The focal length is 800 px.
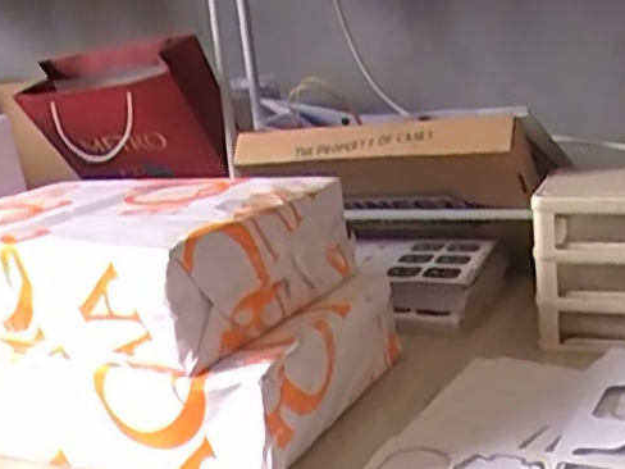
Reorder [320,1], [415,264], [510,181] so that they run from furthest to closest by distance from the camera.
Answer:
[320,1] → [415,264] → [510,181]

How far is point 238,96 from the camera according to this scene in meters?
1.26

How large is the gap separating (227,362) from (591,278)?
42.6 cm

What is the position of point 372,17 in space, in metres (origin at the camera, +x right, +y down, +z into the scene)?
(0.102, -0.372, 1.369)

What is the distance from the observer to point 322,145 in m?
1.07

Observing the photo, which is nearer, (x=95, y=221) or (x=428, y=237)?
(x=95, y=221)

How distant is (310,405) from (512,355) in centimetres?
33.8

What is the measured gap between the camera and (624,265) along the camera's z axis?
0.88 metres

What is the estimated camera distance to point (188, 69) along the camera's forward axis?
4.131 feet

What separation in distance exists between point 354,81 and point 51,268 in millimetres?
660

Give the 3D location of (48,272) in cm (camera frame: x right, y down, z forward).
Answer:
(-26.1, 3.7, 78.7)

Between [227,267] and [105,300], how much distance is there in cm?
11.7

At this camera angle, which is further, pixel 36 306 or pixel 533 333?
pixel 533 333

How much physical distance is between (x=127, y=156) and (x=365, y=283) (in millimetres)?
591

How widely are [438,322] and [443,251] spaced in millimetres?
140

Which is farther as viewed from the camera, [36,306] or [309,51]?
[309,51]

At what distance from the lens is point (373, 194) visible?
1108 millimetres

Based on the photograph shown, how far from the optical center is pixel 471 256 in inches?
43.40

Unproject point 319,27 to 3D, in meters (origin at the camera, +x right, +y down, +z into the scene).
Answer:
(0.012, -0.342, 1.319)

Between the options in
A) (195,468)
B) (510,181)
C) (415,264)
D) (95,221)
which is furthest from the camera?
(415,264)

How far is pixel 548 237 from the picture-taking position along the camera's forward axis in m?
0.90

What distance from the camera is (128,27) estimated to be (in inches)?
58.38

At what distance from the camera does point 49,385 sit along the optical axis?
2.657 ft
